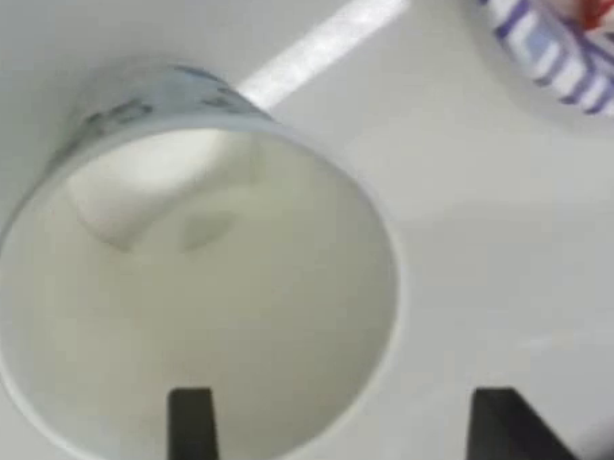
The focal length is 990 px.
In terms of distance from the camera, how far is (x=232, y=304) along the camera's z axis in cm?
28.8

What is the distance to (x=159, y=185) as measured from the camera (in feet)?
1.036

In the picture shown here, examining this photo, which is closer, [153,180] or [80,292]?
[80,292]

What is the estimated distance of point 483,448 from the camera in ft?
0.554

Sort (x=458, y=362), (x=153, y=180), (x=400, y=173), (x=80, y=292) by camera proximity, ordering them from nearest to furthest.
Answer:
(x=80, y=292), (x=153, y=180), (x=400, y=173), (x=458, y=362)

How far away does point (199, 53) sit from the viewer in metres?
0.308

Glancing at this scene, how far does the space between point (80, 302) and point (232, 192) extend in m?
0.066

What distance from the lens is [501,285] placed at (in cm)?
36.6

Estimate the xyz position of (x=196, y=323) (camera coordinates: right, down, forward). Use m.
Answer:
(-0.032, 0.027, 0.283)

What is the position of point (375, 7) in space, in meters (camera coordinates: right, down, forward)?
(0.020, -0.068, 0.318)

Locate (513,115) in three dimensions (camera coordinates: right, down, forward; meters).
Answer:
(0.066, -0.037, 0.343)

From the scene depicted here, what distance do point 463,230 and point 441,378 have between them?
5.8cm

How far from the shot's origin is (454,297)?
0.363 m

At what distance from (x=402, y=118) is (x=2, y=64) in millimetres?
129

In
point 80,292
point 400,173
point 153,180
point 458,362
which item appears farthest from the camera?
point 458,362

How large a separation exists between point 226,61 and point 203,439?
188mm

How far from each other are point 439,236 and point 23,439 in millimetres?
162

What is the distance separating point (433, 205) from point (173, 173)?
0.092m

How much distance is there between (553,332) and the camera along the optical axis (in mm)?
379

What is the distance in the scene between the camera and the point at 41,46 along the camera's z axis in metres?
0.293

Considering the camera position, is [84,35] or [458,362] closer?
[84,35]

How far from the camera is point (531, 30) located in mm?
293

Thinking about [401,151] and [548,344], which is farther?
[548,344]
